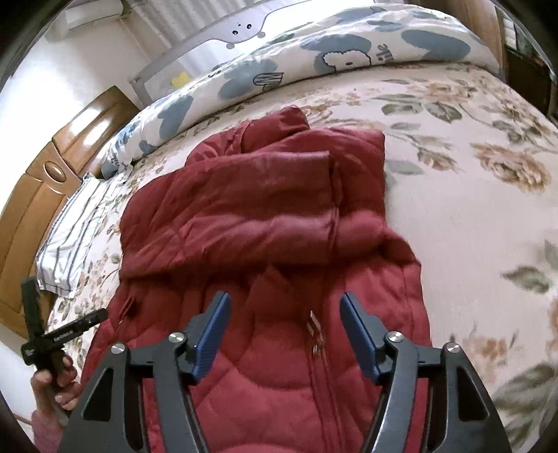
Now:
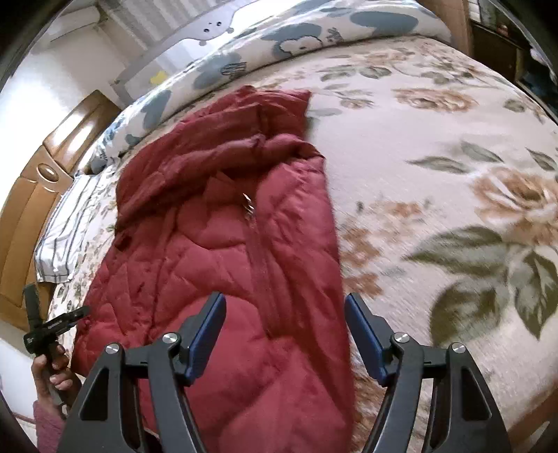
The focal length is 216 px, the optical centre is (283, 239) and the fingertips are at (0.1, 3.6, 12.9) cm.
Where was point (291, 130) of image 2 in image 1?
[372, 205]
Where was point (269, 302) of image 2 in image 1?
out of view
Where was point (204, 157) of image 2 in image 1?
[247, 238]
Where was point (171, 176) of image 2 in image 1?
[194, 253]
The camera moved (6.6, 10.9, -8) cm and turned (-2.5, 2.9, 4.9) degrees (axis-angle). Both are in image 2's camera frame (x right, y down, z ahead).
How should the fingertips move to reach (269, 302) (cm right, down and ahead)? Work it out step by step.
Same point in image 1: out of view, so can't triangulate
Depth ≈ 17.1 cm
Right of the camera ≈ -1.2 cm
Down from the camera ≈ 5.2 cm
From the fingertips = (right, down, depth) − fingertips = (-1.2, 5.2, 17.1) − (0.1, 3.6, 12.9) = (-1.3, 1.6, 4.2) cm
Would closing now pinch that exact spot? no
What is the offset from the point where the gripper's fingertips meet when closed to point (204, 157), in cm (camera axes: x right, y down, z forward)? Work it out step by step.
Same point in image 1: (247, 238)
Lens distortion: too large to triangulate
Depth ≈ 27.0 cm
Right of the camera ≈ -10.9 cm
Down from the camera ≈ -11.5 cm
From the fingertips = (right, down, depth) − fingertips = (-10.9, -11.5, 27.0) − (0.1, 3.6, 12.9) = (-11.0, -15.1, 14.1) cm
Would closing now pinch that exact spot? no
